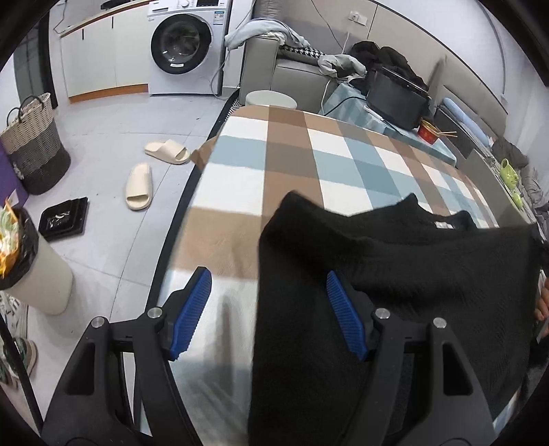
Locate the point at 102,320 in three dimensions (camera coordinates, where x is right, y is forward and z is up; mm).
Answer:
(-67, 60, -42)

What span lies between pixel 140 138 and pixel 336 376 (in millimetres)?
1469

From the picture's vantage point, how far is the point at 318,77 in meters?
1.221

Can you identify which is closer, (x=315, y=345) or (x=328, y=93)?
(x=315, y=345)

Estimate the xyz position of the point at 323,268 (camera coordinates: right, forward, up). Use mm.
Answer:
(48, 172, -42)

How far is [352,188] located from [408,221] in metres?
0.093

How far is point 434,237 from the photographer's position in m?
0.215

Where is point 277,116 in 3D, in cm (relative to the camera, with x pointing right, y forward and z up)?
(2.2, 37.8, 19.8)

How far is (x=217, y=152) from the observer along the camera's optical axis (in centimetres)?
27.8

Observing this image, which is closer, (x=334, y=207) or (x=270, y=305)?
(x=270, y=305)

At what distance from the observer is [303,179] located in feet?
0.892

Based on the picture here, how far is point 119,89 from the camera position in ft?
4.945

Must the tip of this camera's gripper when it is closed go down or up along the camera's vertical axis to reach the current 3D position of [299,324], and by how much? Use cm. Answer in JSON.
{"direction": "down", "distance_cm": 4.6}

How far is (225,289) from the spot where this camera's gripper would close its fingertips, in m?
0.056

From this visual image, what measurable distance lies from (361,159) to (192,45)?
5.736ft

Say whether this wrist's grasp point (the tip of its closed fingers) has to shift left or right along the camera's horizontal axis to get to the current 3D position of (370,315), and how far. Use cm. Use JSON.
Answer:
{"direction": "right", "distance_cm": 4.3}

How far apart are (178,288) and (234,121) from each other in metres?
0.289

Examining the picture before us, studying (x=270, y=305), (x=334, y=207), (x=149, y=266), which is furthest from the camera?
(x=149, y=266)

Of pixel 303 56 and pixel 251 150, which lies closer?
pixel 251 150

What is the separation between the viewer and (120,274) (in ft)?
2.057

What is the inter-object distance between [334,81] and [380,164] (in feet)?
4.181

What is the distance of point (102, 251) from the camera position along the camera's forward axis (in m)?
0.659

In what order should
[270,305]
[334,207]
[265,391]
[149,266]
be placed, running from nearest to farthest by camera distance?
[265,391], [270,305], [334,207], [149,266]

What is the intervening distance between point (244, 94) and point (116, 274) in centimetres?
141.8

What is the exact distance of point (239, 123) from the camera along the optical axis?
1.113 feet

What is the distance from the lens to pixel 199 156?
1.549ft

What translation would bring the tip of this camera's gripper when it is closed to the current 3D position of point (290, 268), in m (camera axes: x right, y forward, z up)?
(0.021, 0.044, -0.007)
